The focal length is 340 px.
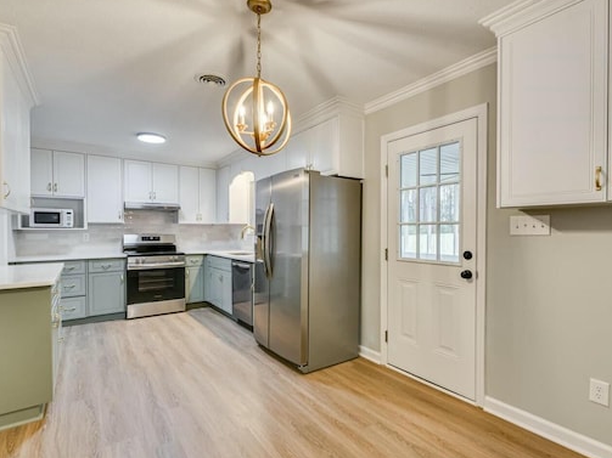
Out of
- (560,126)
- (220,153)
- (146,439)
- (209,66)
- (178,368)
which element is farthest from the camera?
(220,153)

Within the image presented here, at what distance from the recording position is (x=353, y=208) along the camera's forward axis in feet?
10.3

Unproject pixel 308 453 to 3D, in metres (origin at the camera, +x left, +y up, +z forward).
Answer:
(-0.02, -1.23, 1.81)

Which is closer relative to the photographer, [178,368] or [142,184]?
[178,368]

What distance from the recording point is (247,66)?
2.46 meters

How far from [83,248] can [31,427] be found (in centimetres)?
328

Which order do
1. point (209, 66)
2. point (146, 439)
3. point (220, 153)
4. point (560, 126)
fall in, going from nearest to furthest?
point (560, 126) → point (146, 439) → point (209, 66) → point (220, 153)

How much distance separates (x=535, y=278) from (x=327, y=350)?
5.72ft

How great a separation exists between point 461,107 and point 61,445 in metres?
3.28

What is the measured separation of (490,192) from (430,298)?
915 millimetres

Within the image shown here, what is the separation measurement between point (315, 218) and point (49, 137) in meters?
3.79

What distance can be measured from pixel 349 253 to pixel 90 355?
8.75 ft

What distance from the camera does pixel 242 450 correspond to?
1851 mm

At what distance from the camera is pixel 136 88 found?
9.29 ft

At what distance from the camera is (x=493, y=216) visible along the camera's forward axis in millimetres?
2189

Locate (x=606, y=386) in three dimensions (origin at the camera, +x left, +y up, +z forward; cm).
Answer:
(-157, -83, 167)

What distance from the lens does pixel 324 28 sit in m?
1.99

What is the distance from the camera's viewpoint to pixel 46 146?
445 cm

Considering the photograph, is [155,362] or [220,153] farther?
[220,153]

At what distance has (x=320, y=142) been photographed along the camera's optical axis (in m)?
3.26

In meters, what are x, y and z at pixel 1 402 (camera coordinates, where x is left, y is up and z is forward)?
(1.81, -1.04, 2.06)

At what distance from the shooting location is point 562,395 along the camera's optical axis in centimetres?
183

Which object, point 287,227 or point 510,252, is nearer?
point 510,252
